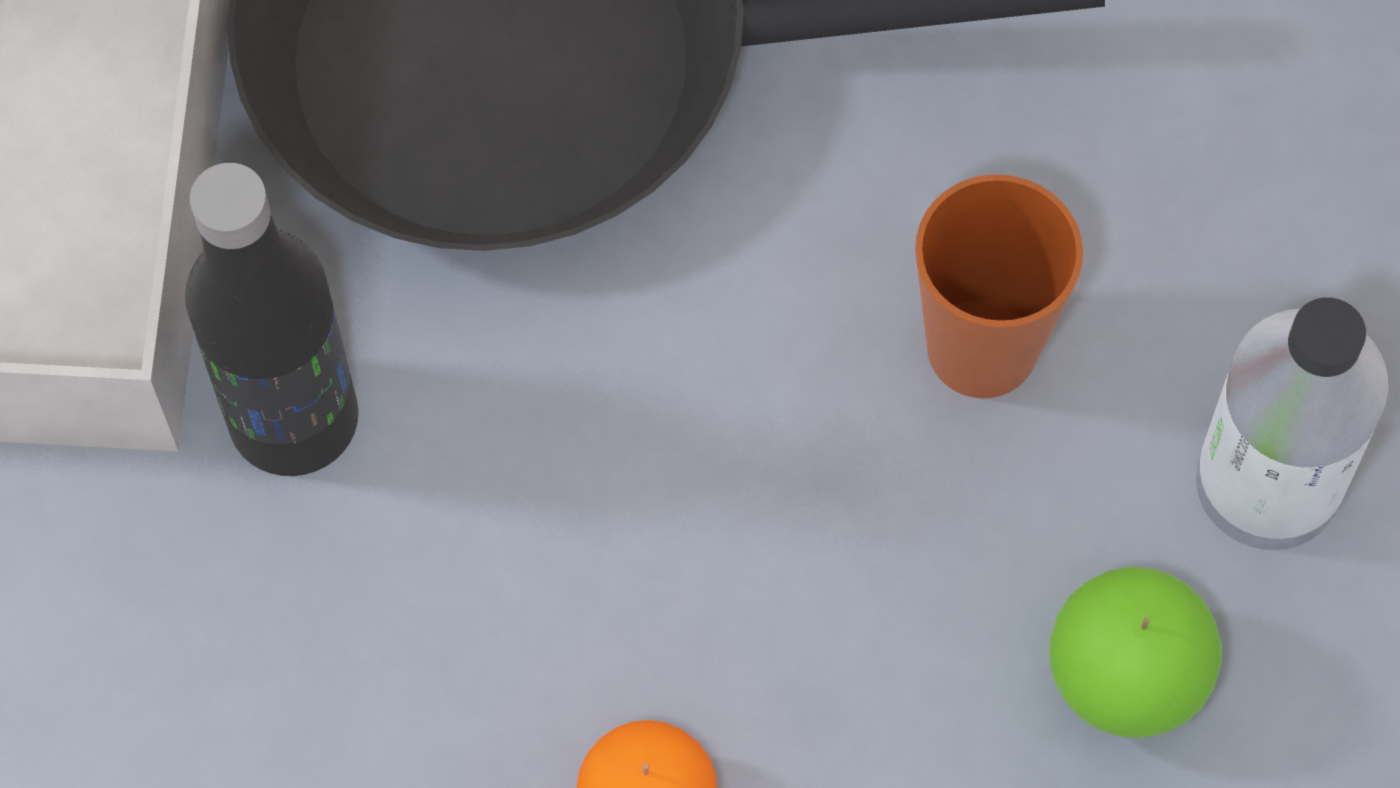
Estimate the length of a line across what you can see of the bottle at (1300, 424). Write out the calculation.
Real span ~ 6.4 cm
Endpoints: (1221, 393), (1364, 450)
Span in pixels = sqrt((1364 - 1221)**2 + (450 - 393)**2) = 154 px
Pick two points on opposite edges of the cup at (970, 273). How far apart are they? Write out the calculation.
Real span ~ 7.0 cm
Endpoints: (915, 246), (1057, 317)
Span in pixels = sqrt((1057 - 915)**2 + (317 - 246)**2) = 159 px
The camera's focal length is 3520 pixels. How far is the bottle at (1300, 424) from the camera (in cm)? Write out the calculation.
Distance = focal length * real span / span in pixels = 3520 * 6.4 / 154 = 146.3 cm
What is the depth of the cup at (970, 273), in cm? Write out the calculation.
Distance = focal length * real span / span in pixels = 3520 * 7.0 / 159 = 155.0 cm
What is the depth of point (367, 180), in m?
1.65
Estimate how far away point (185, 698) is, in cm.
156.0
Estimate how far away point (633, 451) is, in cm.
160.4
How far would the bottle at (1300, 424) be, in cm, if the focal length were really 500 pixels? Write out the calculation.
Distance = focal length * real span / span in pixels = 500 * 6.4 / 154 = 20.8 cm
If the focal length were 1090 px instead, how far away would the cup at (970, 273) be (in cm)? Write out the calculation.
Distance = focal length * real span / span in pixels = 1090 * 7.0 / 159 = 48.0 cm
